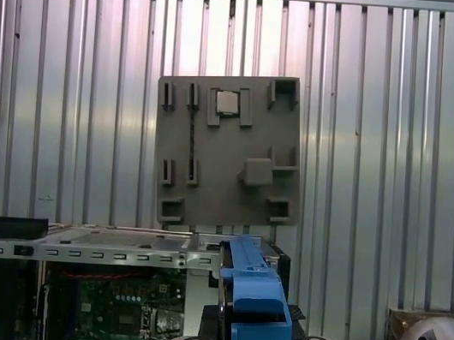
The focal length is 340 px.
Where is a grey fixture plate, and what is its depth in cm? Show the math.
Position in the image: (227, 130)
Edge pixels: (227, 77), (227, 224)
Apparent size = 224 - 77 = 147 px
True size ≈ 21.5 cm
Depth = focal length × true size / apparent size = 340 × 21.5 / 147 = 49.7 cm
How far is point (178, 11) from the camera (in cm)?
51.1
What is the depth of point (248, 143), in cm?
49.5
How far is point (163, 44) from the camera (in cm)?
50.6
